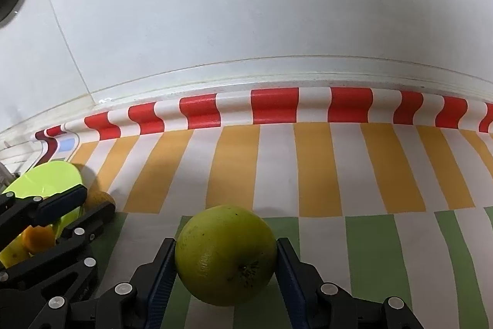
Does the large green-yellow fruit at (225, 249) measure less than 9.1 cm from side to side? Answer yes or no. yes
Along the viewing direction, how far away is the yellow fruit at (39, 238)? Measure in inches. Estimated at 6 in.
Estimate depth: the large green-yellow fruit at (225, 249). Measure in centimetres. 9 cm from the camera.
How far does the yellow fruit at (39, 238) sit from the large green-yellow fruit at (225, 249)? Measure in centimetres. It comes to 17 cm.
